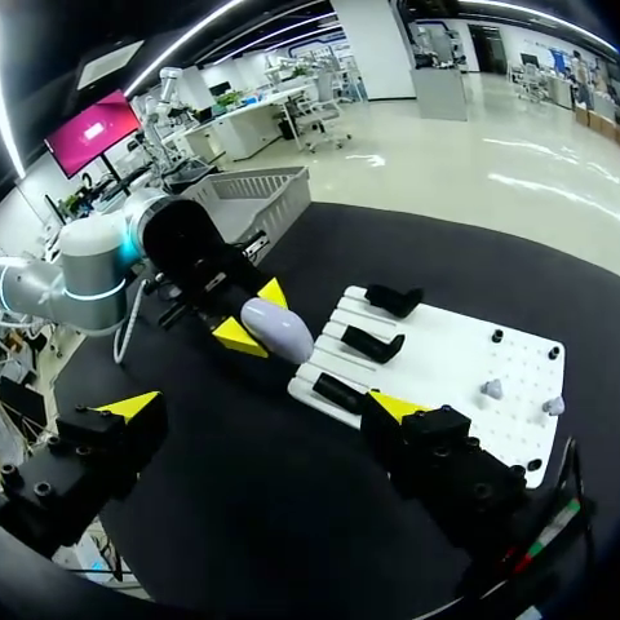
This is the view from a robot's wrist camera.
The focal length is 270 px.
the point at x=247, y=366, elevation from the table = 0 mm.
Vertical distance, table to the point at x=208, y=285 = 129 mm.
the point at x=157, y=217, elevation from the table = 200 mm.
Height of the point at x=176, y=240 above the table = 173 mm.
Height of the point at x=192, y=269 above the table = 144 mm.
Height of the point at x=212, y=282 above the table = 129 mm.
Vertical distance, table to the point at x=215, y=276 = 131 mm.
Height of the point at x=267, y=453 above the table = 0 mm.
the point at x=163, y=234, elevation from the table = 184 mm.
